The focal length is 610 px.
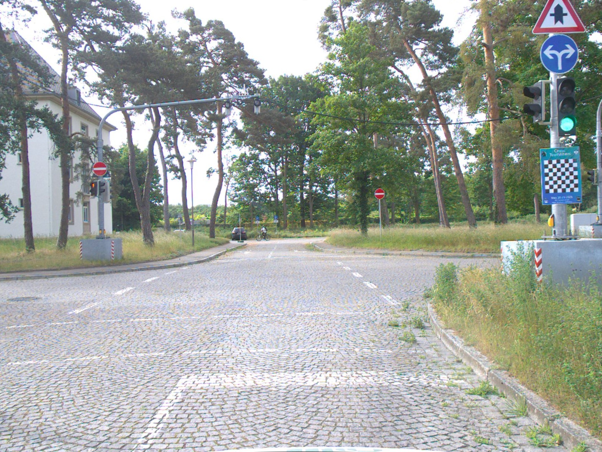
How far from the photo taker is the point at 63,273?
73.7 ft

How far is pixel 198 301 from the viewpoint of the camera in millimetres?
12656

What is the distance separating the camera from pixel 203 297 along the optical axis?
43.4 feet

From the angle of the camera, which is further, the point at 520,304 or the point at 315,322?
the point at 315,322

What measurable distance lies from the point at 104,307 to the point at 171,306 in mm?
1585

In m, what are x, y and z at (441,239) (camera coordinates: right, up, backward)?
(7.25, -0.67, -31.19)

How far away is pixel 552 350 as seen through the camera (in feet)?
18.9

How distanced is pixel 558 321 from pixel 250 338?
395 centimetres

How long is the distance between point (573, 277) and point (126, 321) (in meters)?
7.06

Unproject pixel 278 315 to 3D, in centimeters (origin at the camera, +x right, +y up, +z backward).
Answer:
(-38, -144, -1027)

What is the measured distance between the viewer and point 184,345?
801 centimetres

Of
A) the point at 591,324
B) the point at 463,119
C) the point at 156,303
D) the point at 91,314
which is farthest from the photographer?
the point at 463,119

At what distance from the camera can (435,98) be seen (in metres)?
39.2

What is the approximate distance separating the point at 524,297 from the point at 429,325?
258 centimetres

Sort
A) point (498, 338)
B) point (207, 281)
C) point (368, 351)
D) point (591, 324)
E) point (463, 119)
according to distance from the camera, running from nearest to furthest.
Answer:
point (591, 324), point (498, 338), point (368, 351), point (207, 281), point (463, 119)

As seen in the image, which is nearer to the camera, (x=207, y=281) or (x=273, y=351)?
(x=273, y=351)

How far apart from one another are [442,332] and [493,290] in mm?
881

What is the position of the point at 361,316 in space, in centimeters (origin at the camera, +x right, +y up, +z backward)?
(100, -144, -1008)

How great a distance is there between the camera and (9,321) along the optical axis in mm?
10980

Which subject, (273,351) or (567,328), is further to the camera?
(273,351)

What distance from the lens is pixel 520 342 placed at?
6318mm

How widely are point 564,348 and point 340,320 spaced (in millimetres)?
4431

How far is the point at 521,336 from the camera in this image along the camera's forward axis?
664cm
